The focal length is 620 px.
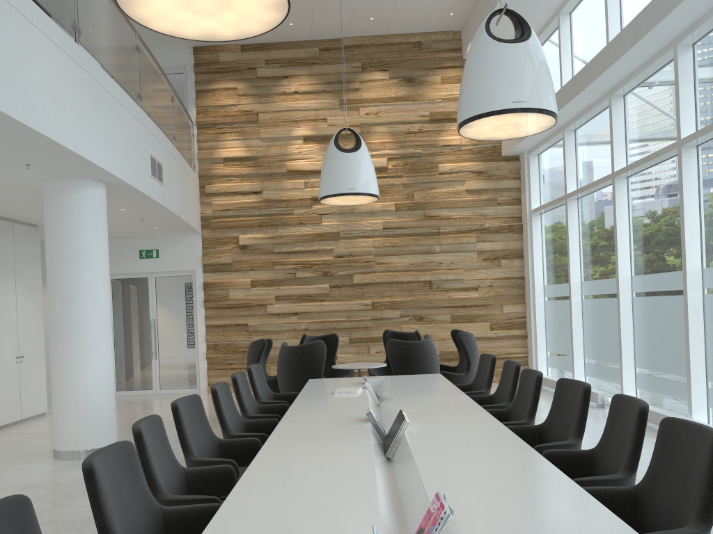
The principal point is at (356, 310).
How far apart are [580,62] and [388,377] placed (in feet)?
20.0

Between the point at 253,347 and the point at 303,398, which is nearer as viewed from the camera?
the point at 303,398

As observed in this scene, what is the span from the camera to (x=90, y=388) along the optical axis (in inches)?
267

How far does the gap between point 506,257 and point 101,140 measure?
301 inches

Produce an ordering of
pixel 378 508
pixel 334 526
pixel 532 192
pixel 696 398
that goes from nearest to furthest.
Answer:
pixel 334 526 → pixel 378 508 → pixel 696 398 → pixel 532 192

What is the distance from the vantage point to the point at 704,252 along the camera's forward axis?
21.6 ft

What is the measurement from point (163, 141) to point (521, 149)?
20.5ft

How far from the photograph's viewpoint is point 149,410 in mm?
10079

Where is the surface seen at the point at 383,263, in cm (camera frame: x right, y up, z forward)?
(51, 88, 1178)

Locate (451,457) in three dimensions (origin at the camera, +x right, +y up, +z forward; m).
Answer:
(0.49, -0.76, 3.17)

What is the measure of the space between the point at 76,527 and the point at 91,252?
131 inches

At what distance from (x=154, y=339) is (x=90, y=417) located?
536 centimetres

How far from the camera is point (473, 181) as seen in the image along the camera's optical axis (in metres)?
11.7

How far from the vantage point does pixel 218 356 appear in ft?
39.0

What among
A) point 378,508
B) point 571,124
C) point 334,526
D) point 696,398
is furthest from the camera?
point 571,124

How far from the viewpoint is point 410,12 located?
1087 centimetres

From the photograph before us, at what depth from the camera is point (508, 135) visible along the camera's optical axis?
578cm

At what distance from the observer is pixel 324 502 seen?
253 cm

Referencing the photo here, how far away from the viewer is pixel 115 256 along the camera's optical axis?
39.4ft

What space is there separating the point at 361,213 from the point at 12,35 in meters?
7.55

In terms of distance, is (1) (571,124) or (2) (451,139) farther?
(2) (451,139)

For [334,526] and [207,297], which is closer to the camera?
[334,526]

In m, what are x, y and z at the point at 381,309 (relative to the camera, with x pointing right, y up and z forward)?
(0.47, 0.00, 11.78)
